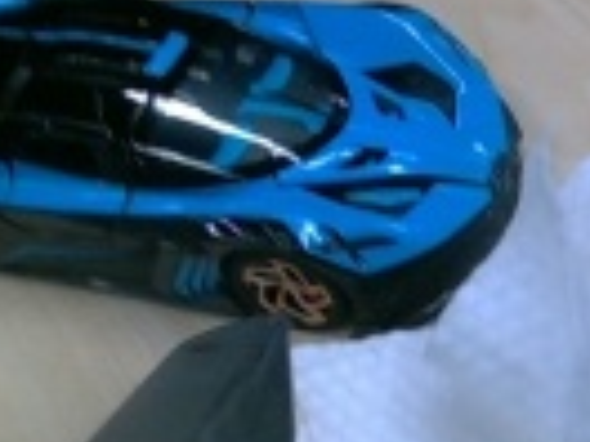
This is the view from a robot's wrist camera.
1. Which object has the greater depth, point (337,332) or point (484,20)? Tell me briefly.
Between point (337,332) and point (484,20), the greater distance from the camera belongs to point (484,20).
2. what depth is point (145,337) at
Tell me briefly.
The distance from the camera to point (145,337) is 18.8 cm.
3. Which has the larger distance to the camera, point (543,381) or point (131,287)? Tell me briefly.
Of point (543,381) and point (131,287), the one with the larger depth is point (131,287).
